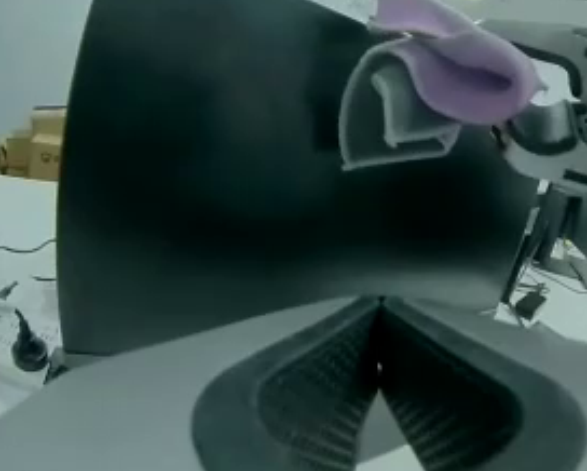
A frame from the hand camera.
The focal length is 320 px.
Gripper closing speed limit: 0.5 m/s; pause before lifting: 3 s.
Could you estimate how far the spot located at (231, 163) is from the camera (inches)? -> 9.4
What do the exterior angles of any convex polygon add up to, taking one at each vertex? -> They always add up to 360 degrees.
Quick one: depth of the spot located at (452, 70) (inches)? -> 6.2
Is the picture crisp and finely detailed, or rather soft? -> Rather soft and slightly blurry
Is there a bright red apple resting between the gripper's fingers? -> No, there isn't.
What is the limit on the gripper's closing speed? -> 0.5 m/s
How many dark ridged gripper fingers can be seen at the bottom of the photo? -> There are two dark ridged fingers.
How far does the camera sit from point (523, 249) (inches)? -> 19.7
